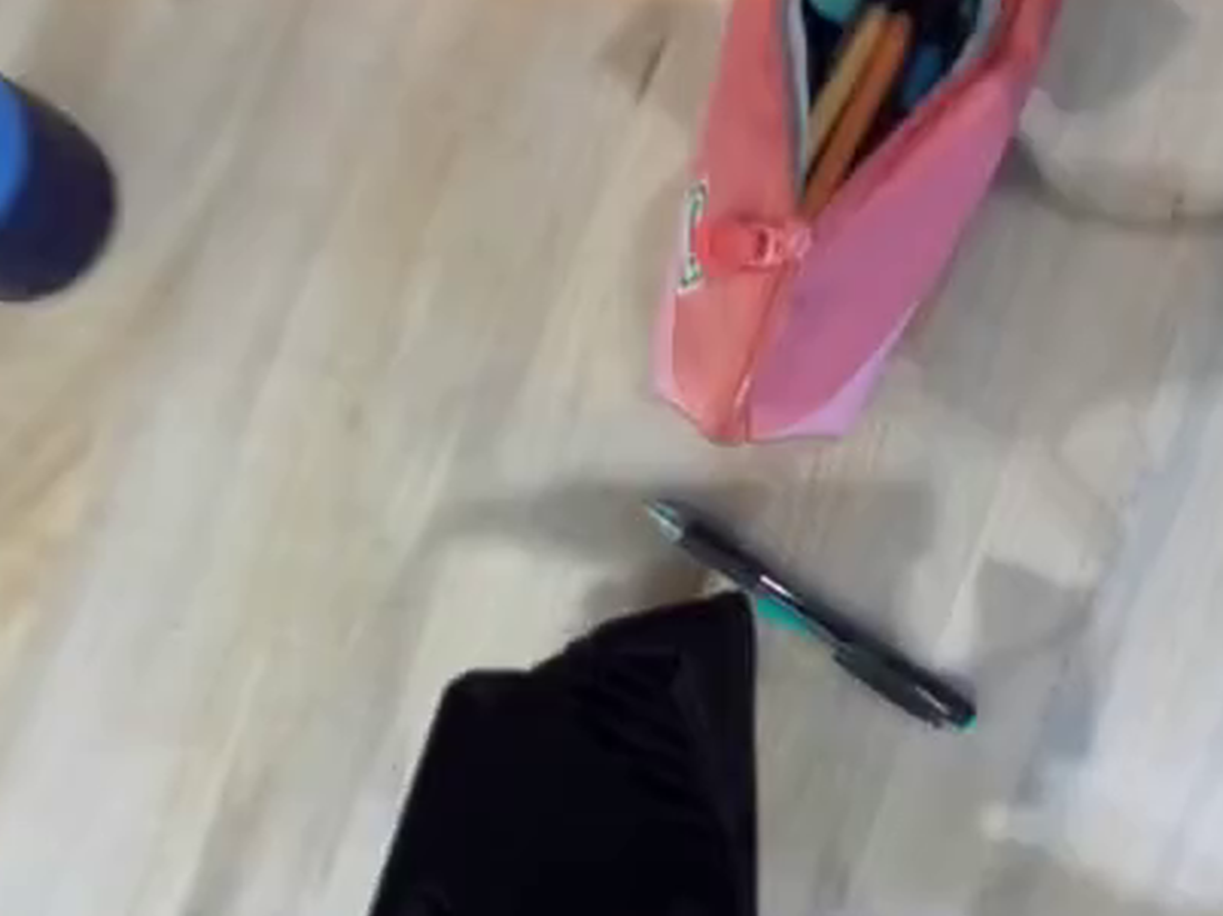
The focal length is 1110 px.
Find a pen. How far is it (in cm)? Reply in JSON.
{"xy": [874, 664], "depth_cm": 40.9}
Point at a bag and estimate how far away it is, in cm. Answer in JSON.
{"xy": [795, 293], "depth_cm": 33.6}
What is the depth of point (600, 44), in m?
0.430
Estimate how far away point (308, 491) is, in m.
0.417
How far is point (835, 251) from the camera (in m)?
0.338
